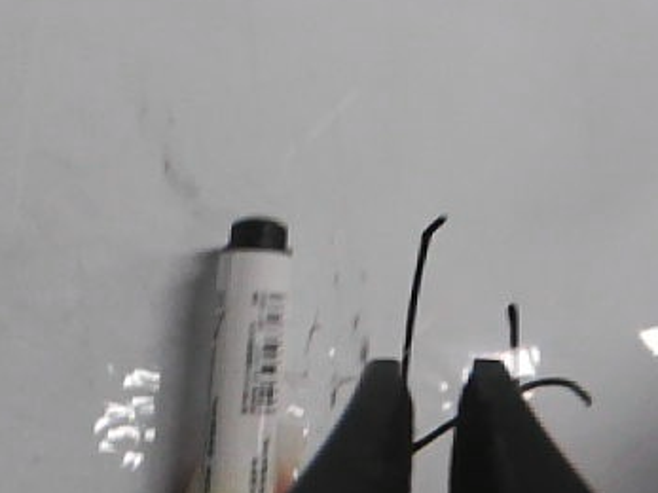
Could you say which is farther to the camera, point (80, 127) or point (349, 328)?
point (349, 328)

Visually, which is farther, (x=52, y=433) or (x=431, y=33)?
(x=431, y=33)

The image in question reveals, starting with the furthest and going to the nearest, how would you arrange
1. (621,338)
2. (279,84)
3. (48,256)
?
(621,338), (279,84), (48,256)

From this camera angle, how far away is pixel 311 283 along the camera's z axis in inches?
9.00

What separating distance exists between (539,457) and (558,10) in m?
0.201

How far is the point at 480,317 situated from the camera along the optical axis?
9.83 inches

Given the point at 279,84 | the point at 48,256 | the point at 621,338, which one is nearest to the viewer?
the point at 48,256

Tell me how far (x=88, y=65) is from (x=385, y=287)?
3.46 inches

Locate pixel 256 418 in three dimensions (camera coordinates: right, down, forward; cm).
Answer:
(-1.5, 3.7, 21.2)

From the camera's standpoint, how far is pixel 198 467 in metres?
0.216

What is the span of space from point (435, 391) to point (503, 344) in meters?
0.024

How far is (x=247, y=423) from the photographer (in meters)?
0.210

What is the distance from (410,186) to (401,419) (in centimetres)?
14.7

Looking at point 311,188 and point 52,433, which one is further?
point 311,188

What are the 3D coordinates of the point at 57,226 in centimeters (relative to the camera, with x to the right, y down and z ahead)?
(-5.6, -0.5, 20.4)

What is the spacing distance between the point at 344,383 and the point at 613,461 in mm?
91

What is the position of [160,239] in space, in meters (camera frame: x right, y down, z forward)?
(-0.037, -0.002, 0.213)

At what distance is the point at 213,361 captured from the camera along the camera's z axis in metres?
0.208

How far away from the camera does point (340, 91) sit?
0.232 metres

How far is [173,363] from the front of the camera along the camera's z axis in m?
0.214

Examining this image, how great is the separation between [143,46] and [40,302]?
0.193ft

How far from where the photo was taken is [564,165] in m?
0.263

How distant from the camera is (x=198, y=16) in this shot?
217 mm
